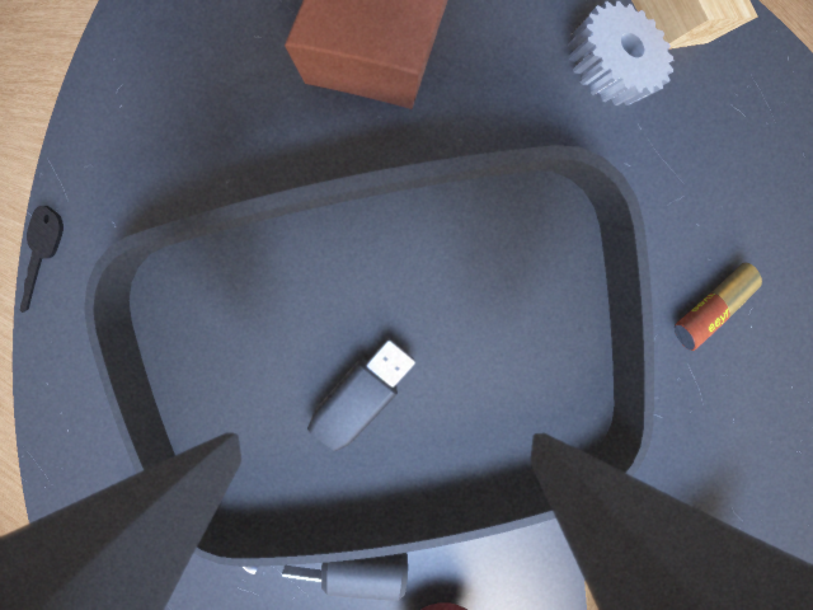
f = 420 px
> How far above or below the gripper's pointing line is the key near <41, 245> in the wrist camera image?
5.8 cm up
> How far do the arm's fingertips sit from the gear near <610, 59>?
14.9 cm
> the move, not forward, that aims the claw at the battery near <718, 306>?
13.8 cm right, then 3.0 cm up
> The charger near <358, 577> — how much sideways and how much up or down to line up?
1.3 cm left, then 7.8 cm down
